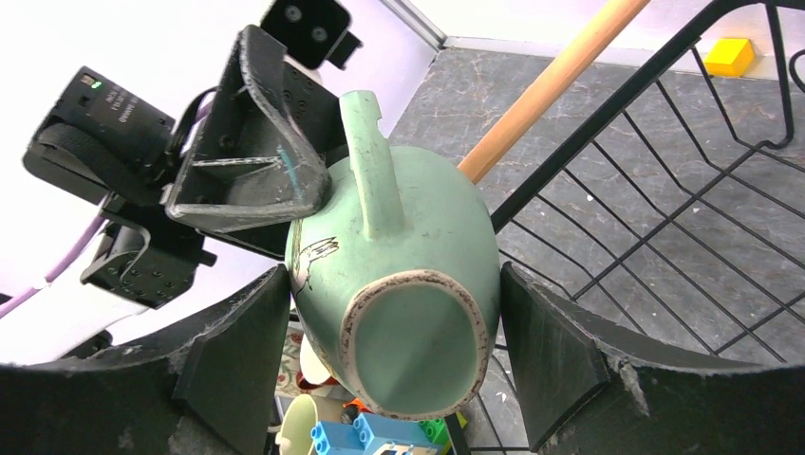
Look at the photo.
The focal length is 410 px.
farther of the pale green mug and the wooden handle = The wooden handle
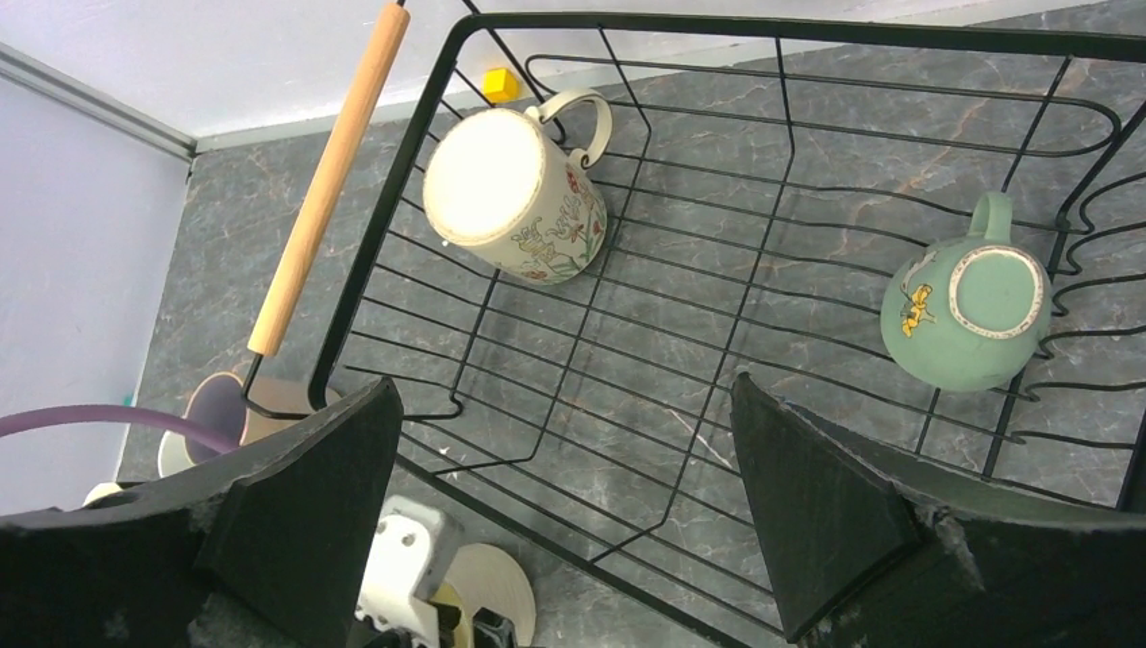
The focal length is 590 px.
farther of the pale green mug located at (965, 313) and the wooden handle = The wooden handle
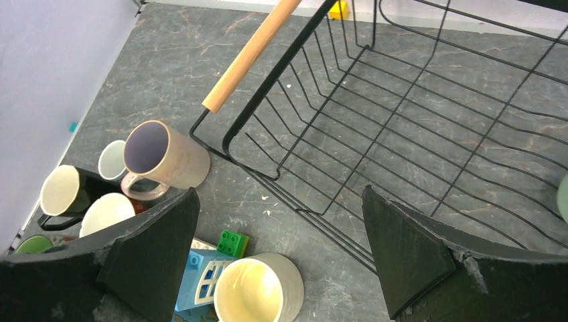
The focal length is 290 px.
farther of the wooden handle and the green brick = The green brick
